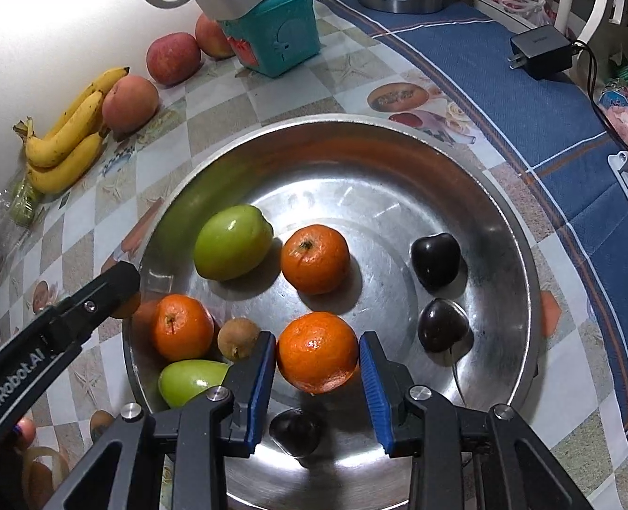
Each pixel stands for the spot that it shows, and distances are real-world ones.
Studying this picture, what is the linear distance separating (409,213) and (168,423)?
0.538ft

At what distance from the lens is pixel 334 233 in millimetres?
149

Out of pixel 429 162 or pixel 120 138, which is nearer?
pixel 429 162

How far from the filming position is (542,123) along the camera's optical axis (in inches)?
6.90

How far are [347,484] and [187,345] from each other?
11.6cm

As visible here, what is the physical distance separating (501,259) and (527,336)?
0.044 m

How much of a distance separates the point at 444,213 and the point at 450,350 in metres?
0.080

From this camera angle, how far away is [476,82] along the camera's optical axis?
0.665 ft

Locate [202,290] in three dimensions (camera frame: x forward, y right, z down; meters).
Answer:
(0.182, -0.075, 0.024)

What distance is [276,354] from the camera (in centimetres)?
11.6

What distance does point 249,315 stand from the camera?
0.171m

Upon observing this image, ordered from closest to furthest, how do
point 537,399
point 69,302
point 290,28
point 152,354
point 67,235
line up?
point 69,302, point 537,399, point 152,354, point 290,28, point 67,235

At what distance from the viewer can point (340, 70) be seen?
236 mm

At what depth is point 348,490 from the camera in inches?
4.34

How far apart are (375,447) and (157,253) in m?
0.179

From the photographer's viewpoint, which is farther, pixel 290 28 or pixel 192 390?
pixel 290 28

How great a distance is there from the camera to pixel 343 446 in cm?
13.3

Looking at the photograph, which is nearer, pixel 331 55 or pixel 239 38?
pixel 239 38

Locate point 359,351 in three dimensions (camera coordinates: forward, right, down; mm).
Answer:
(119, 20, 42)

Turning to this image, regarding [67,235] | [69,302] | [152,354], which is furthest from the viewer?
[67,235]

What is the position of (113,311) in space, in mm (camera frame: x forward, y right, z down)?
(116, -100, 27)

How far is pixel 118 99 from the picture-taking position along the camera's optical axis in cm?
23.3

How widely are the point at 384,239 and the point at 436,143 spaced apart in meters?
0.067
